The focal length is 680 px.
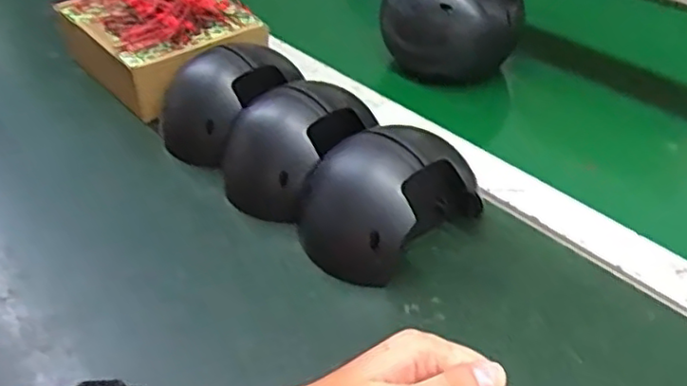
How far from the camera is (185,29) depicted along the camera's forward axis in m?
0.565

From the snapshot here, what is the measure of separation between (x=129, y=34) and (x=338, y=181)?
25.0 centimetres

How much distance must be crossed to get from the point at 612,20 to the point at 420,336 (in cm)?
65.0

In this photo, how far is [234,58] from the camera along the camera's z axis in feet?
1.722

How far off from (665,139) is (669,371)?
0.576 m

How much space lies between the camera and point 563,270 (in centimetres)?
44.6

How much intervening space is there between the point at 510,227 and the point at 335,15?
625mm

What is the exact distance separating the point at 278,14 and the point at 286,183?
575 mm

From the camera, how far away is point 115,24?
1.937ft

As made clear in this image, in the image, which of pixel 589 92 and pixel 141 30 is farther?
pixel 589 92

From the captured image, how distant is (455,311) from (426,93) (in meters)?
0.301

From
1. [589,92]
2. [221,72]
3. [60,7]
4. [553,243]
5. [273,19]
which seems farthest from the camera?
[273,19]

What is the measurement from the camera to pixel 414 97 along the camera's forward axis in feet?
2.194

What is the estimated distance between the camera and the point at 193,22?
571 millimetres

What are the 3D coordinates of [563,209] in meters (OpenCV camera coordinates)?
(0.160, 0.012, 0.494)

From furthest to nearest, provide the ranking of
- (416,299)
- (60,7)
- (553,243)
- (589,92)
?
1. (589,92)
2. (60,7)
3. (553,243)
4. (416,299)

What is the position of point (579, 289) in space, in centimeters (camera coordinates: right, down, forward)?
(15.1, 6.2, 43.5)

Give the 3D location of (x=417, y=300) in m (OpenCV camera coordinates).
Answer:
(0.045, 0.066, 0.420)

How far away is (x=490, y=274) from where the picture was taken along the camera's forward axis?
1.441ft

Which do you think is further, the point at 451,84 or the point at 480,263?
the point at 451,84

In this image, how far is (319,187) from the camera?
0.461 m

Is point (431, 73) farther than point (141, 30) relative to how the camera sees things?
Yes

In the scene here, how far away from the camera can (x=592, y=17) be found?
0.833 meters
